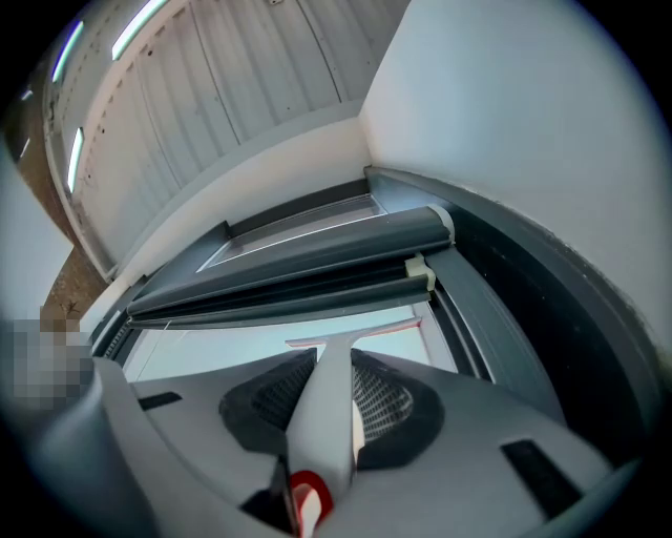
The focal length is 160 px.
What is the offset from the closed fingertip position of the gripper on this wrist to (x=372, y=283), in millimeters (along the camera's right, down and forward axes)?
(40, -44, 30)

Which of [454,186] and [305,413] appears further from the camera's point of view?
[454,186]

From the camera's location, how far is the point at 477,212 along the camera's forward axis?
0.327 ft

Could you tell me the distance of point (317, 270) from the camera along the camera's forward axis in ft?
0.47

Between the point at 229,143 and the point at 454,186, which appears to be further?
the point at 229,143

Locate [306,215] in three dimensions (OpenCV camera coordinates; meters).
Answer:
(-0.146, -0.290, 0.785)

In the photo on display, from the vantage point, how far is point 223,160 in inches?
29.31

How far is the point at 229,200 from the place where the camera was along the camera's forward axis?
794 millimetres

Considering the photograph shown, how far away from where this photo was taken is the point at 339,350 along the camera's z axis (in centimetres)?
11.6

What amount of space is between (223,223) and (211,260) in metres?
0.27

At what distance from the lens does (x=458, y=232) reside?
123 millimetres

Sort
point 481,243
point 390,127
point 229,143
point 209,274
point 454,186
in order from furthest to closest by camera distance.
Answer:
point 229,143
point 390,127
point 209,274
point 454,186
point 481,243

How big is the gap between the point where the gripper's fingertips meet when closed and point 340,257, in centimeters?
7.4

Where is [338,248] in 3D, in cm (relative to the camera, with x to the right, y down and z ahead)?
(0.4, -2.1, 13.9)

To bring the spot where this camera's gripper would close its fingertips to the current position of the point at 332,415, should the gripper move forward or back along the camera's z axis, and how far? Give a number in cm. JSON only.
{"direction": "back", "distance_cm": 3.7}

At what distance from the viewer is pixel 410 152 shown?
0.846ft

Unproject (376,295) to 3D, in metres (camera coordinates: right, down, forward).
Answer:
(0.035, 0.020, 0.131)

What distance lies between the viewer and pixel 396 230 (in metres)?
0.13

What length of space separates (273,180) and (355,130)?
0.47m

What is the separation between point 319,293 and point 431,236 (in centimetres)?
11.0

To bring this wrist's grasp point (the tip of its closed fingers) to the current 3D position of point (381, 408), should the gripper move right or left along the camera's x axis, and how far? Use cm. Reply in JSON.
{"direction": "right", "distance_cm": 3.2}

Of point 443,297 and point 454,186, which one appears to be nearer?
point 443,297

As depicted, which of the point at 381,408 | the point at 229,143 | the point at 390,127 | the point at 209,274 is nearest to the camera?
the point at 381,408

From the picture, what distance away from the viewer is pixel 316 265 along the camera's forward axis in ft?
0.47

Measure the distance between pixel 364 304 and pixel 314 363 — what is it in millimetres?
62

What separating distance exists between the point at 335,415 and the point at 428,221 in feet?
0.52

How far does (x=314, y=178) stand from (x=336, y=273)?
0.76 meters
